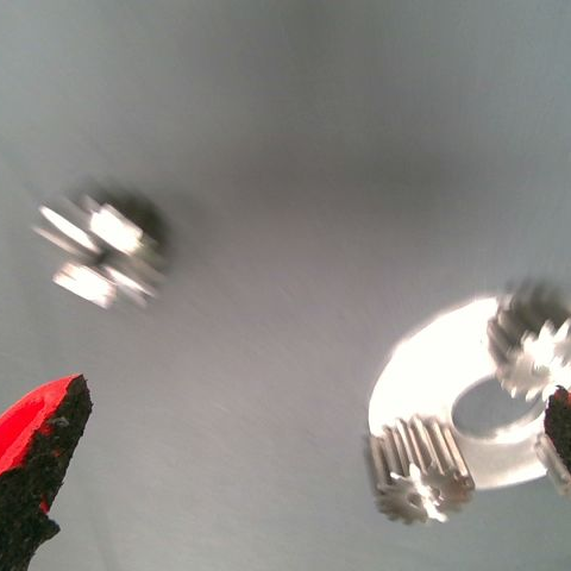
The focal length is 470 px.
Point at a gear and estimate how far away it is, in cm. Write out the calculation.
Pixel: (424, 481)
Endpoints: (416, 418), (428, 518)
Span in pixels = sqrt((428 - 416)^2 + (518 - 418)^2) = 101 px
Physical span ≈ 5.1 cm
Depth = focal length * physical span / span in pixels = 470 * 5.1 / 101 = 23.7 cm
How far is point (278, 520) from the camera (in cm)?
30.9
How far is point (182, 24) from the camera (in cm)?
16.2
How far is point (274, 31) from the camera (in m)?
0.164
